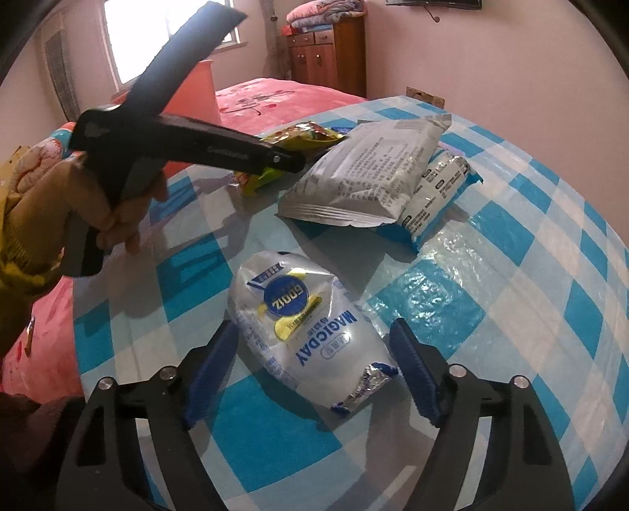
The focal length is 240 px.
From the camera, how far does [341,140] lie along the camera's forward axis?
0.581ft

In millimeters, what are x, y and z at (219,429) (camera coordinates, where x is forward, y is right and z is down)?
(94, -50, 87)

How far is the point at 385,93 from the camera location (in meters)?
1.54

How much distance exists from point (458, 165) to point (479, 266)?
0.07 metres

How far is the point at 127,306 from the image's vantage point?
0.464 feet

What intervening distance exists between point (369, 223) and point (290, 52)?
2.74 meters

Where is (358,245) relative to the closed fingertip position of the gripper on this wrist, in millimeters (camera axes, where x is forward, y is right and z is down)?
(29, 26, -46)

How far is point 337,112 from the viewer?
0.32m

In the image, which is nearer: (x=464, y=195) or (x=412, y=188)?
(x=412, y=188)

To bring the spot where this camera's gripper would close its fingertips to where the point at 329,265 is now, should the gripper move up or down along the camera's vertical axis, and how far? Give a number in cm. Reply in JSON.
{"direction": "up", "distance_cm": 3.3}

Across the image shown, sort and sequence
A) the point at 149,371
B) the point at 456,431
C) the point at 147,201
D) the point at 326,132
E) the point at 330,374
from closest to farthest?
1. the point at 456,431
2. the point at 330,374
3. the point at 149,371
4. the point at 147,201
5. the point at 326,132

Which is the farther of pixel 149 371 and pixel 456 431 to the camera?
pixel 149 371

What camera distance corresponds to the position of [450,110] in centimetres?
114.3

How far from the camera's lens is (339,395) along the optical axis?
8.5cm

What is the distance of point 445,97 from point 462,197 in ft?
4.98

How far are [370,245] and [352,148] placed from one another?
0.07m

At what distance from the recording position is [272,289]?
0.379 ft

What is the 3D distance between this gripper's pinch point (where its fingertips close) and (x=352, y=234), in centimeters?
6.9

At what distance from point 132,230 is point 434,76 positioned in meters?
1.74

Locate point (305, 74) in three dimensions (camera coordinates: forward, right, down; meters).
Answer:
(1.841, -0.108, -1.797)

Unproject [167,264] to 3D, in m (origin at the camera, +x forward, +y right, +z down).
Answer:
(0.163, -0.116, 0.003)

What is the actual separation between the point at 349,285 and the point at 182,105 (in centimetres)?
29.2

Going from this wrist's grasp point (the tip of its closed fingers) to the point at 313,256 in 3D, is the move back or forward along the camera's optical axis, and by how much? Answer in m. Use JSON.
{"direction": "forward", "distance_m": 0.027}

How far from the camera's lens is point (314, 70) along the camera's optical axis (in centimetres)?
169.6

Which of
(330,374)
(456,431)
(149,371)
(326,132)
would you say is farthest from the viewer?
(326,132)

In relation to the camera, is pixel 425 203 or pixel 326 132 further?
pixel 326 132

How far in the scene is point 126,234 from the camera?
0.14 meters
